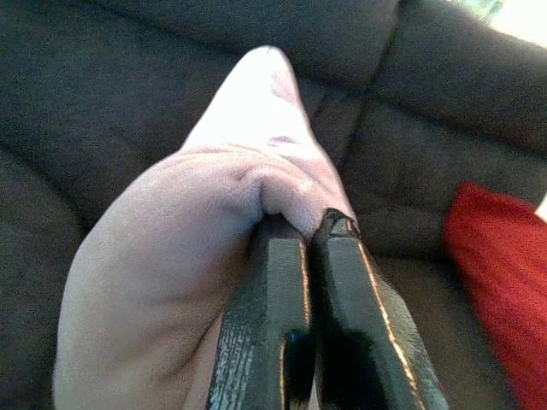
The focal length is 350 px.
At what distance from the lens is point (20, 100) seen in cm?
43.2

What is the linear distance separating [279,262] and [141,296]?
0.149 ft

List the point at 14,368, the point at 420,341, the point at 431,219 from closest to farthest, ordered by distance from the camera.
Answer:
the point at 420,341 → the point at 14,368 → the point at 431,219

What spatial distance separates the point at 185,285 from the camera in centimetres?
9.0

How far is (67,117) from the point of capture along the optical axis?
45.5 cm

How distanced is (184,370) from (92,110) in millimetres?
468

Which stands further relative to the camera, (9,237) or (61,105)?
(61,105)

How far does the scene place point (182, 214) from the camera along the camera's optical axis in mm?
85

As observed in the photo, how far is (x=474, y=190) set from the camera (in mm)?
823

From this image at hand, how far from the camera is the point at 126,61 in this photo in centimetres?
46.8

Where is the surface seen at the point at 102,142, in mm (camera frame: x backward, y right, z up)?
(-480, -250, 87)

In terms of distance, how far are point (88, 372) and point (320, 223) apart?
0.075 metres

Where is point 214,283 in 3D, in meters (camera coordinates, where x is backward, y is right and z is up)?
(-0.092, -0.018, -0.021)

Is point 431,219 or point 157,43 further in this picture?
point 431,219

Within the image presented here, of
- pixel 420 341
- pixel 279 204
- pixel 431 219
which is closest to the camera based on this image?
pixel 420 341

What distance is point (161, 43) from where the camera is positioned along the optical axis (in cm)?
48.2

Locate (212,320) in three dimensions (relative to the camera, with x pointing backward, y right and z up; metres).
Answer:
(-0.095, -0.019, -0.032)

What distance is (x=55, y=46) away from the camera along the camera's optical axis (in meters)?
0.433

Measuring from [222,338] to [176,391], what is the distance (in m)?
0.044

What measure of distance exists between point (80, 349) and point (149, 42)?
48.3 centimetres

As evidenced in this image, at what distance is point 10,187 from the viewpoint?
0.418 meters

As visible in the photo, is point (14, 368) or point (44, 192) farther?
point (44, 192)

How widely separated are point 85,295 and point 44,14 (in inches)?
19.07
